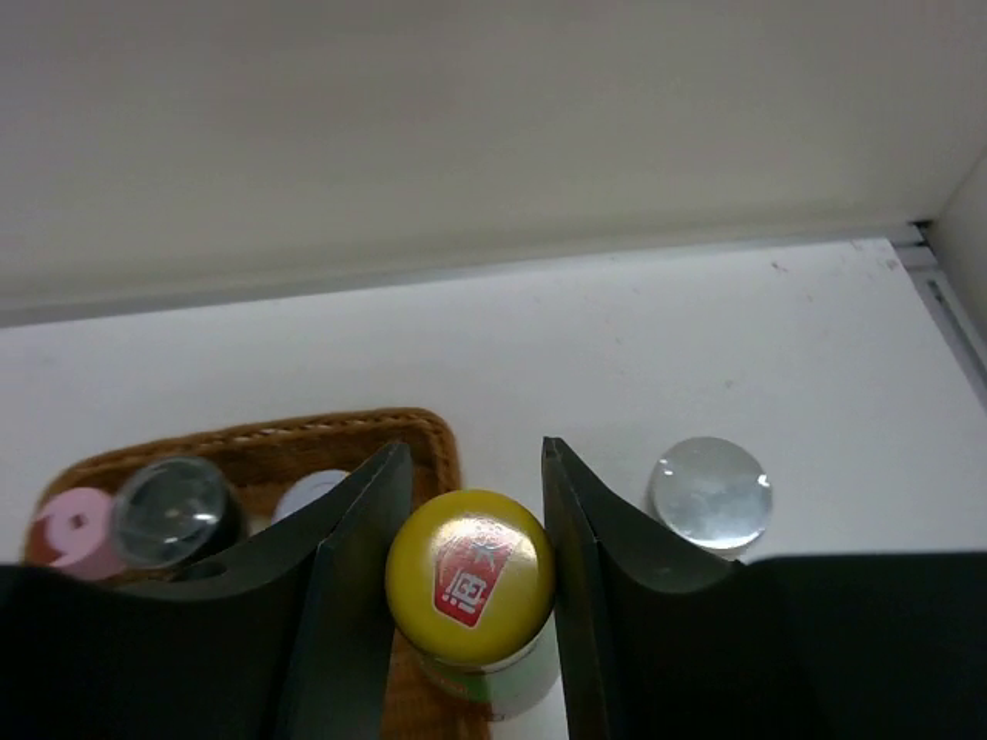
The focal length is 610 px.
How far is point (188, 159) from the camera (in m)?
0.475
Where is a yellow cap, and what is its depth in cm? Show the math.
Position in the image: (471, 563)
Edges: (470, 491), (470, 665)
Span in the image = 665 - 491 = 174 px
Physical span ~ 3.1 cm
Depth = focal length * physical span / span in the image = 610 * 3.1 / 174 = 10.9 cm
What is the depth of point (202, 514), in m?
0.316
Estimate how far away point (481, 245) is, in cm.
58.1
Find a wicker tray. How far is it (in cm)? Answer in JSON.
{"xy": [262, 458], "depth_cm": 44.1}
